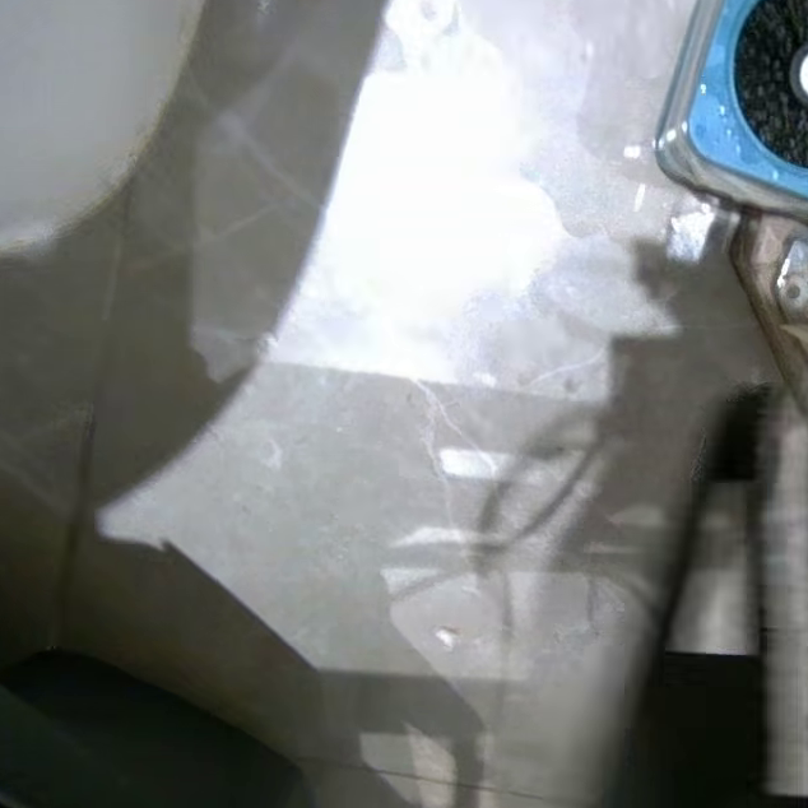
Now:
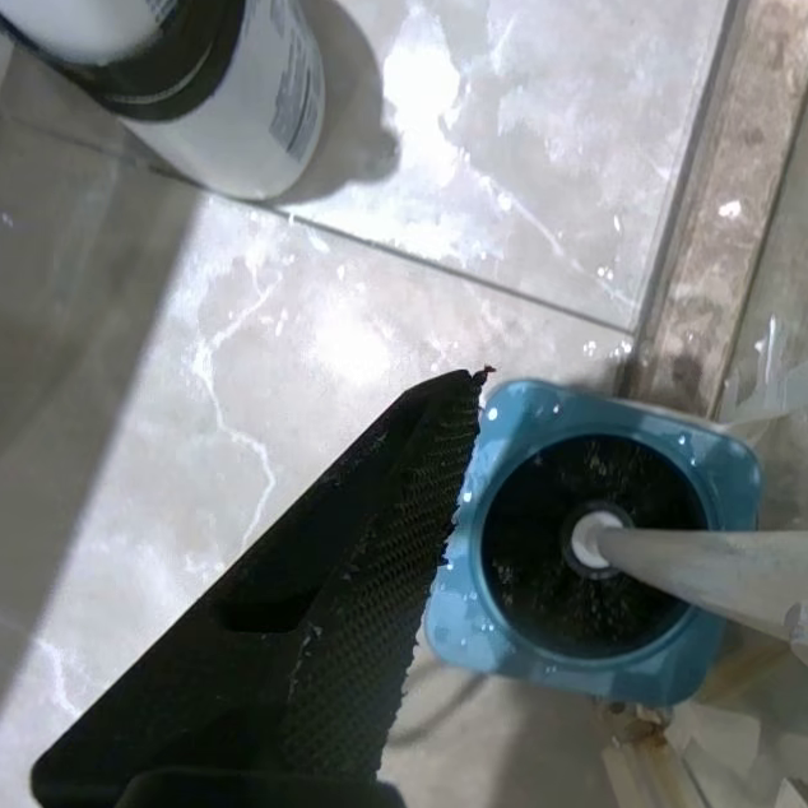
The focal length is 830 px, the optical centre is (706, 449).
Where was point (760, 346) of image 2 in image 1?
out of view
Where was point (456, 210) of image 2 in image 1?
out of view
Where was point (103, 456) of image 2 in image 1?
[371, 50]
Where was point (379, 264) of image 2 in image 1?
out of view
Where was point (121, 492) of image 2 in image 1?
[386, 84]
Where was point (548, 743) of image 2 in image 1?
[727, 343]
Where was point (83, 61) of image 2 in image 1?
out of view
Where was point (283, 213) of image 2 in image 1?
out of view
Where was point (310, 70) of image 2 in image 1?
out of view
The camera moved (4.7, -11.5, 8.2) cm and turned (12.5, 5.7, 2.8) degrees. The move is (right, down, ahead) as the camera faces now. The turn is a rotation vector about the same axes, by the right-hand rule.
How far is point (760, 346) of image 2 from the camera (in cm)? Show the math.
Match in image 1: out of view, so can't triangulate
Depth by eye ≈ 41.2 cm
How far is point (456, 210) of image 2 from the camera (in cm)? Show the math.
Match in image 1: out of view, so can't triangulate
Depth by eye ≈ 42.9 cm
